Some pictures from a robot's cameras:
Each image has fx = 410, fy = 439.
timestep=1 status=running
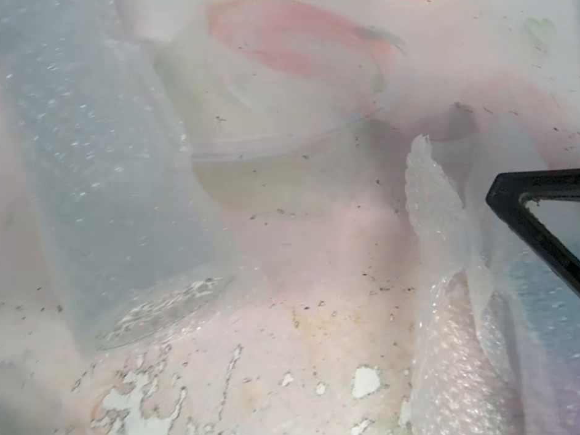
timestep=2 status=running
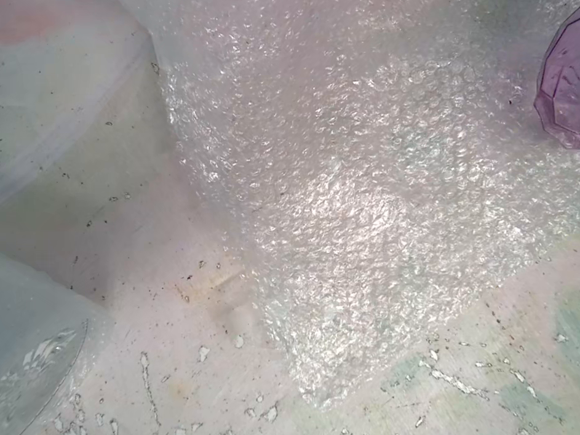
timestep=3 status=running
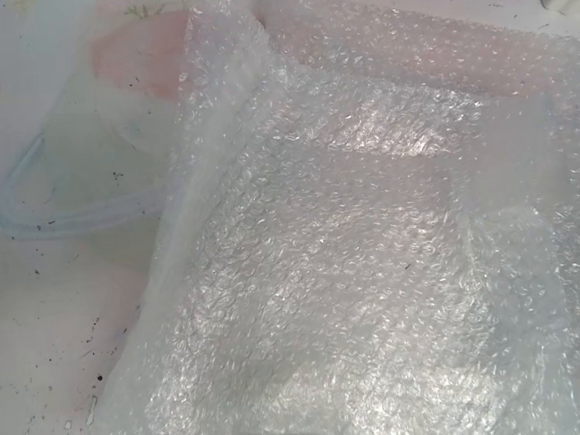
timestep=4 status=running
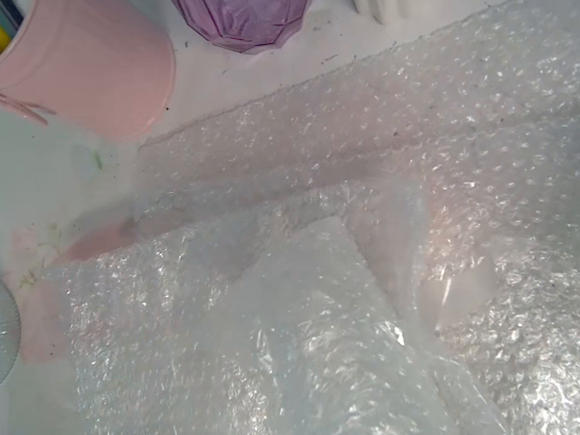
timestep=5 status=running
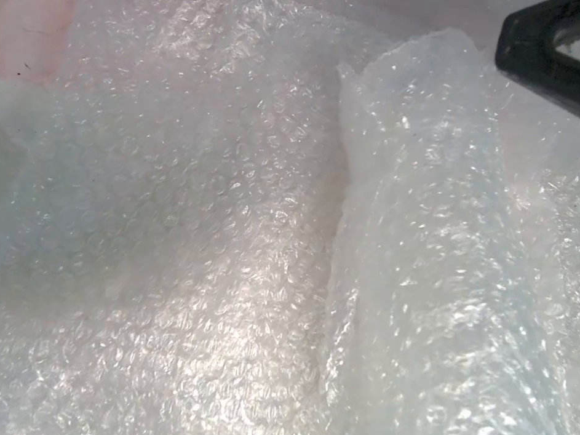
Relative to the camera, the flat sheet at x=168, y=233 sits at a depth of 23.9 centimeters.
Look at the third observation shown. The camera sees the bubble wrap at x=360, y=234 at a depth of 28.1 centimeters.
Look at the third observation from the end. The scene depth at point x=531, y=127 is 29.6 centimeters.
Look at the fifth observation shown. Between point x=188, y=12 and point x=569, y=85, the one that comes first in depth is point x=569, y=85.
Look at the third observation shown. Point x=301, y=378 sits 26.5 centimeters from the camera.
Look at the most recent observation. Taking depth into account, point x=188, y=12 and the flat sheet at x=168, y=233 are 12.9 centimeters apart.
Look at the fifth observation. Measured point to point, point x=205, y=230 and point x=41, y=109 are 11.6 centimeters apart.
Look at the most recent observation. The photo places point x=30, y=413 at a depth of 22.2 centimeters.
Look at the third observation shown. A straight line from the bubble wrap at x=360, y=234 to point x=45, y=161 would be 22.7 centimeters long.
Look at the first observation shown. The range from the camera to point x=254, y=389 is 26.8 centimeters.
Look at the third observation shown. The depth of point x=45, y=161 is 29.8 centimeters.
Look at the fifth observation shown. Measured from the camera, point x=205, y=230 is 24.0 centimeters away.
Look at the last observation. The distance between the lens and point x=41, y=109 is 24.1 centimeters.
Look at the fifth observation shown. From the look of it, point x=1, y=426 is 22.1 centimeters from the camera.
